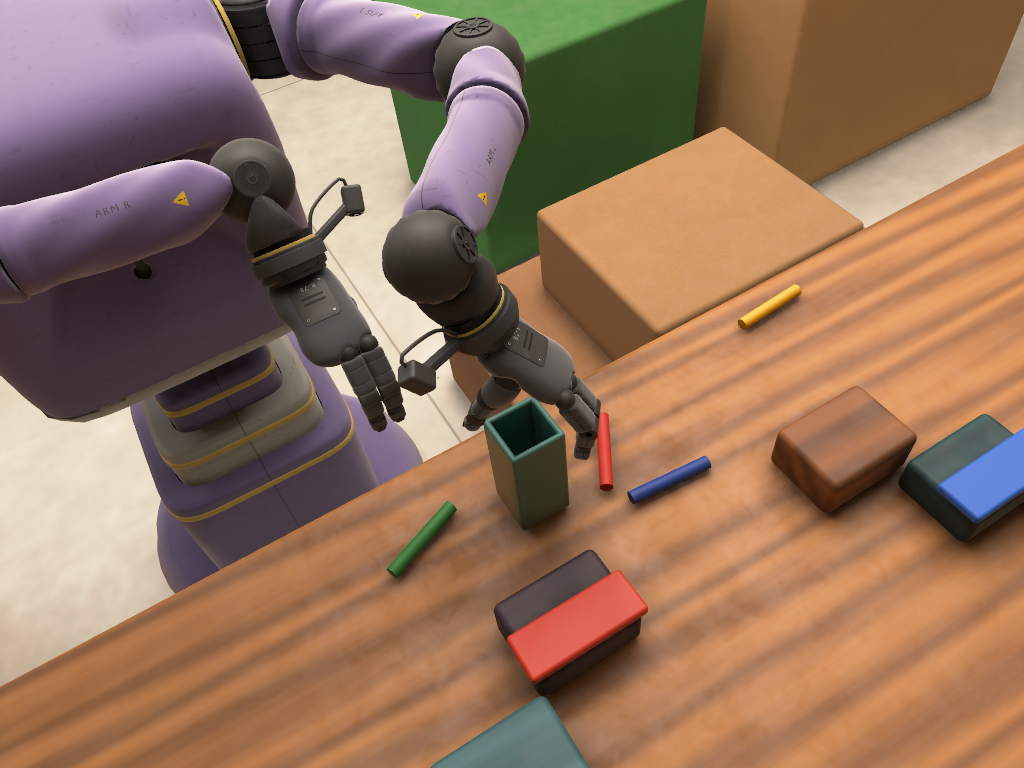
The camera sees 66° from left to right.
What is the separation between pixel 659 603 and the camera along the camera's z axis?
2.663ft

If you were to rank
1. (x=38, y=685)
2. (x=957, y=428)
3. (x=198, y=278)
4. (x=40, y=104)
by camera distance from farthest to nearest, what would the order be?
(x=198, y=278), (x=957, y=428), (x=38, y=685), (x=40, y=104)

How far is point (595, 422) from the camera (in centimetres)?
69.2

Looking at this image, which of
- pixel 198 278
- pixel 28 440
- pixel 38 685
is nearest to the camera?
pixel 38 685

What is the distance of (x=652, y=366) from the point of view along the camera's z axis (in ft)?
3.305

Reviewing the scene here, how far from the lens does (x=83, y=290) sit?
0.924 m

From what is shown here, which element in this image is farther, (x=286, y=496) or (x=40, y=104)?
(x=286, y=496)

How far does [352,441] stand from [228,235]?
0.526 metres

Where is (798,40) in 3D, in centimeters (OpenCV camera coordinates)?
(70.0, -83.9, 193.7)

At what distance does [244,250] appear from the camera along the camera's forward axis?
0.987 metres

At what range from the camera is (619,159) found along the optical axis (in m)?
2.206

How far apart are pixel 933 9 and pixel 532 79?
1.144m

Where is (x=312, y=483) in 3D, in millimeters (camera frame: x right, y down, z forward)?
(-352, 175, 1398)

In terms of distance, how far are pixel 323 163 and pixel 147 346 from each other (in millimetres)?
1818

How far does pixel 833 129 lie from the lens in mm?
2247

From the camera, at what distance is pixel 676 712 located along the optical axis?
74.4 centimetres

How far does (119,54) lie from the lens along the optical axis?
2.625 ft

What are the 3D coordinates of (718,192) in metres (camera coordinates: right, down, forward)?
(0.423, -0.393, 1.626)

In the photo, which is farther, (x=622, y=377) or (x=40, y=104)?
(x=622, y=377)

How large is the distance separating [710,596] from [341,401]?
801mm

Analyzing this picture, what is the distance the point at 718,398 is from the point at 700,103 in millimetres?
1673

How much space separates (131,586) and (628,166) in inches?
65.08

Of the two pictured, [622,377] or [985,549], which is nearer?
[985,549]
